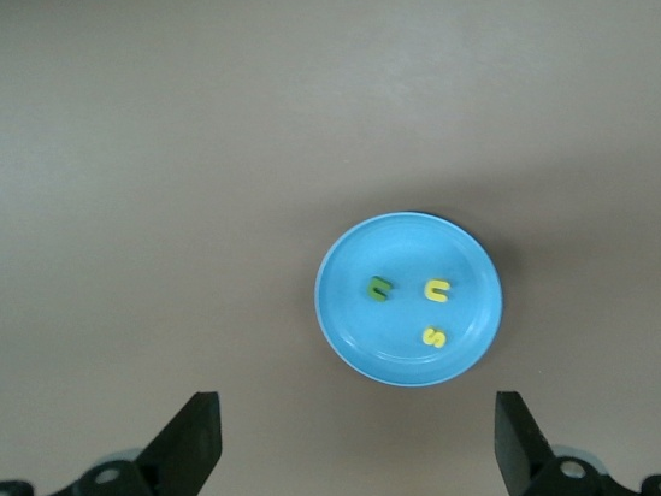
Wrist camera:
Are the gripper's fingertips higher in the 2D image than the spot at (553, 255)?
no
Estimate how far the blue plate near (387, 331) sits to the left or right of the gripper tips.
0.3 in right
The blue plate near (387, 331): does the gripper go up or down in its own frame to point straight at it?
down
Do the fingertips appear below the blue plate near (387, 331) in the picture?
yes
